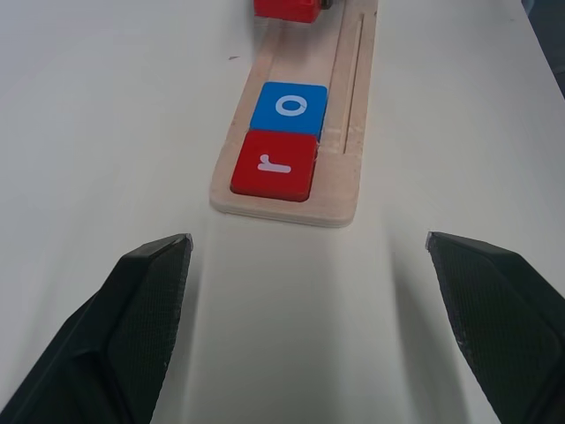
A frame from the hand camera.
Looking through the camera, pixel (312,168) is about 13.2 centimeters away.
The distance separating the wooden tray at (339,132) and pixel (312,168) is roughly 2.4 centimeters.
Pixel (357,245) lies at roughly 12.5 centimeters from the camera.
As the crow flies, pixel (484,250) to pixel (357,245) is 5.0 centimeters.
